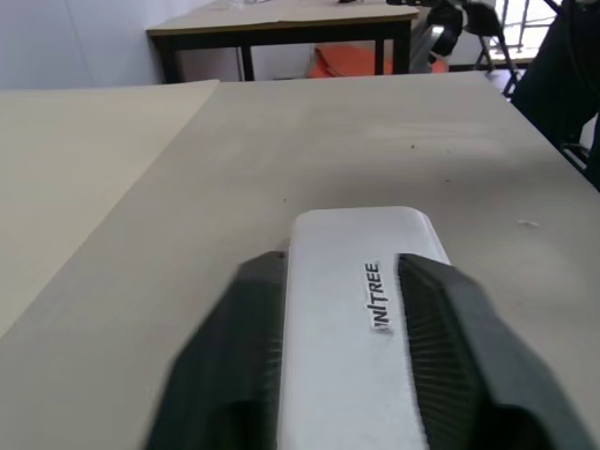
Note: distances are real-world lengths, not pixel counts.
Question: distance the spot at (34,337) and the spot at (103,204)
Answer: 6.5 inches

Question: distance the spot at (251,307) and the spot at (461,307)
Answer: 1.3 inches

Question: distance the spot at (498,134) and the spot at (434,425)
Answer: 18.4 inches

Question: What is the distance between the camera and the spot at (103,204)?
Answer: 16.1 inches

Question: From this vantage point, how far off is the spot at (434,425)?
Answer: 2.7 inches

